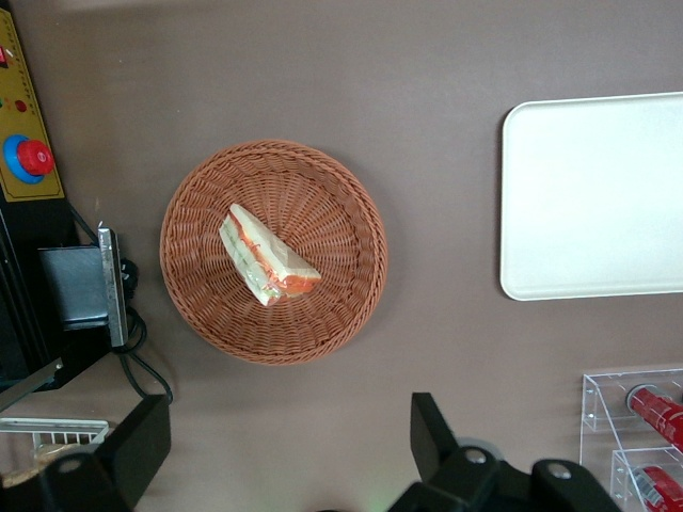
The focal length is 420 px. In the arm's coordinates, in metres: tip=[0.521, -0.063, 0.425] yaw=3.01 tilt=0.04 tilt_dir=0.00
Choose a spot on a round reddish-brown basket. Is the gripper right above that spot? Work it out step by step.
Round reddish-brown basket: pixel (342, 213)
Where the gripper would land: (345, 248)
Offset right in the picture ≈ -0.004 m
Offset up in the picture ≈ 0.047 m
Picture right, in the arm's axes = (cos(yaw), sin(yaw)) = (cos(3.01), sin(3.01)) = (-0.991, 0.131)
Picture up, in the arm's axes = (-sin(yaw), cos(yaw)) = (-0.131, -0.991)
Move = offset right * picture right + offset up * picture up = -0.004 * (-0.991, 0.131) + 0.047 * (-0.131, -0.991) = (-0.002, -0.047) m
Target = tip + move = (0.521, -0.063) + (-0.002, -0.047) = (0.519, -0.110) m
Length of the move = sqrt((-0.002)^2 + (-0.047)^2) = 0.047 m
Lined up (within 0.02 m)? 0.047 >= 0.02, so no
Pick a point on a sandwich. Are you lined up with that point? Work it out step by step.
Sandwich: pixel (265, 256)
Where the gripper would land: (345, 248)
Offset right in the picture ≈ -0.089 m
Offset up in the picture ≈ 0.004 m
Picture right, in the arm's axes = (cos(yaw), sin(yaw)) = (cos(3.01), sin(3.01)) = (-0.991, 0.131)
Picture up, in the arm's axes = (-sin(yaw), cos(yaw)) = (-0.131, -0.991)
Move = offset right * picture right + offset up * picture up = -0.089 * (-0.991, 0.131) + 0.004 * (-0.131, -0.991) = (0.088, -0.016) m
Target = tip + move = (0.521, -0.063) + (0.088, -0.016) = (0.609, -0.079) m
Length of the move = sqrt(0.088^2 + (-0.016)^2) = 0.089 m
Lined up (within 0.02 m)? 0.089 >= 0.02, so no
